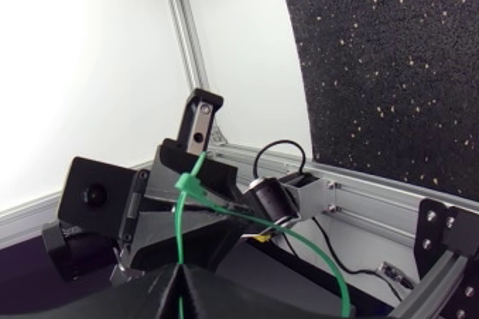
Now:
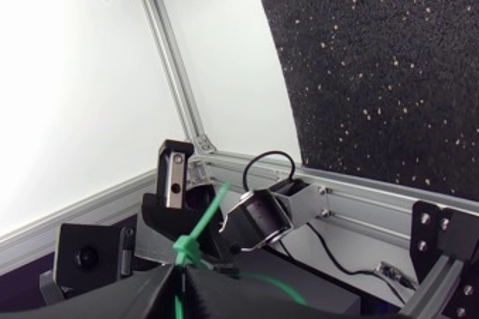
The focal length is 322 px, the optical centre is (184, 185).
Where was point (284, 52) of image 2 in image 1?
[304, 47]
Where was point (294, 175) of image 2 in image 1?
[304, 169]
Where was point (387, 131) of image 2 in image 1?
[399, 129]
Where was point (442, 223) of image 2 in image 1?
[448, 222]
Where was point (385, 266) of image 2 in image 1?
[387, 266]
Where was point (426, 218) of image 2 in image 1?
[432, 215]
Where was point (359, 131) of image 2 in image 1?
[371, 128]
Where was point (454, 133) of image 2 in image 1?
[463, 134]
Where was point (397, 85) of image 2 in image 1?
[411, 84]
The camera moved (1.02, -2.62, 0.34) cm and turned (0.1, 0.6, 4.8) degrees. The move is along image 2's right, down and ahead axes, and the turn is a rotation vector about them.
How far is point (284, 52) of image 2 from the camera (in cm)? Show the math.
Match in image 1: (304, 47)
Lens distortion: too large to triangulate
Depth ≈ 44.4 cm
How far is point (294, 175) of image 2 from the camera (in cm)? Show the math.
Match in image 1: (304, 169)
Lens distortion: too large to triangulate
Depth ≈ 51.5 cm
